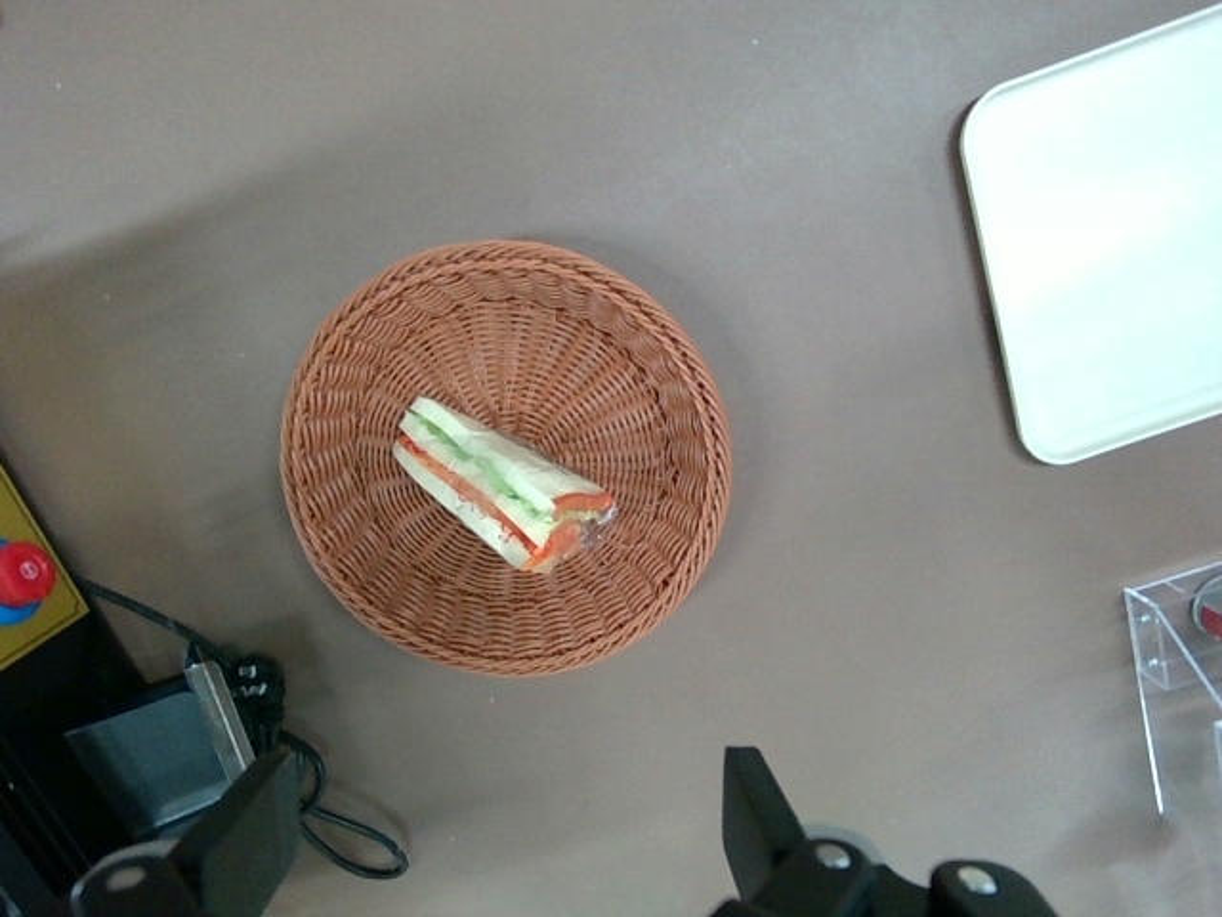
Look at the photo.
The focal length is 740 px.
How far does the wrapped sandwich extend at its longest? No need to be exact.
Approx. 150 millimetres.
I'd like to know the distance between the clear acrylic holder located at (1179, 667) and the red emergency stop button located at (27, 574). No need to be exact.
Approx. 845 millimetres.
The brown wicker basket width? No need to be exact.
Approx. 289 millimetres.
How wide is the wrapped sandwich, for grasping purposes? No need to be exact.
Approx. 64 millimetres.
